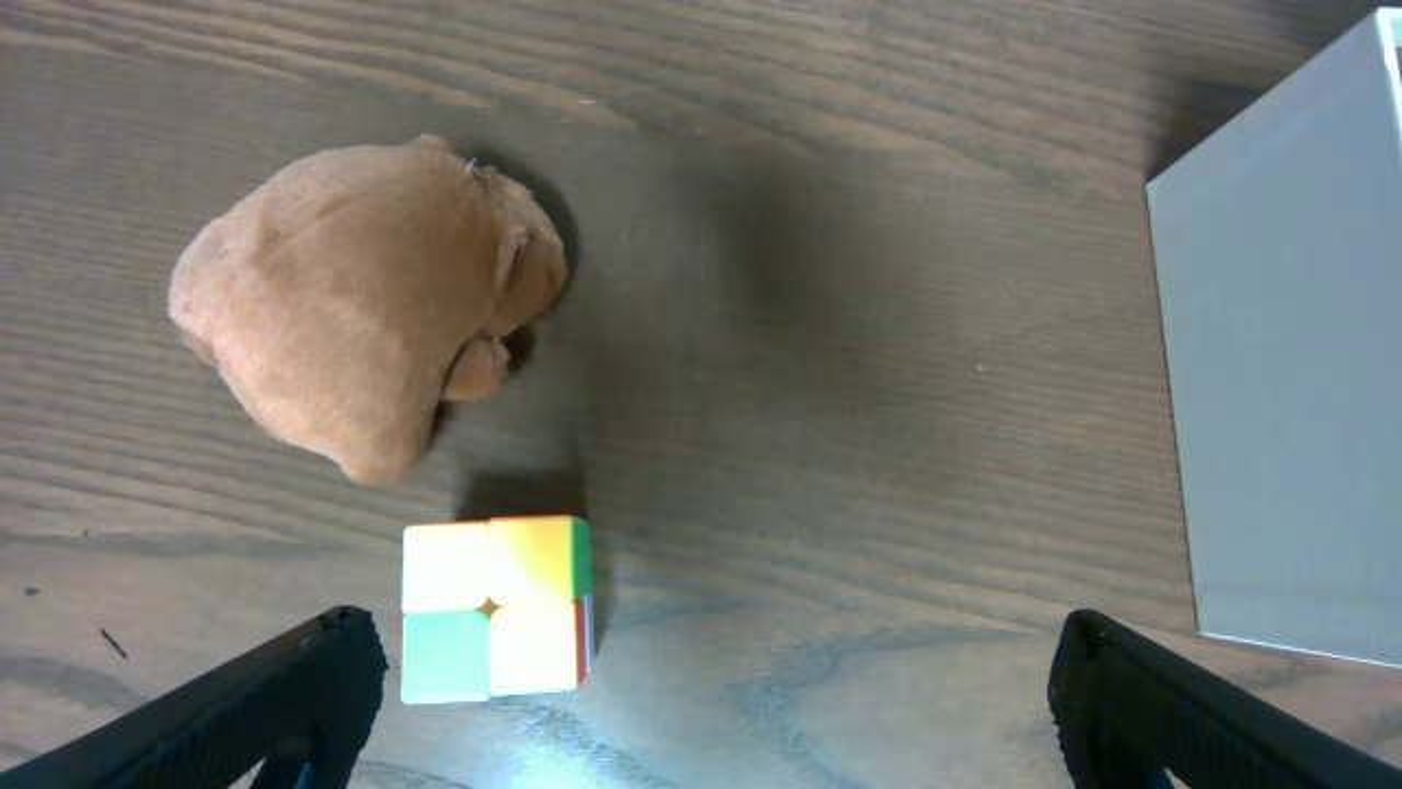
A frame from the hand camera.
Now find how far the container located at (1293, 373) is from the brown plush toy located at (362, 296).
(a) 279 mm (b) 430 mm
(a)
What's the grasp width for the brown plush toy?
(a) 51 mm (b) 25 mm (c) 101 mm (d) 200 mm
(c)
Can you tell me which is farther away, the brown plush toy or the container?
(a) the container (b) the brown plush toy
(a)
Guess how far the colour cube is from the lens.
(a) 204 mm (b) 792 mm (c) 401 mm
(a)
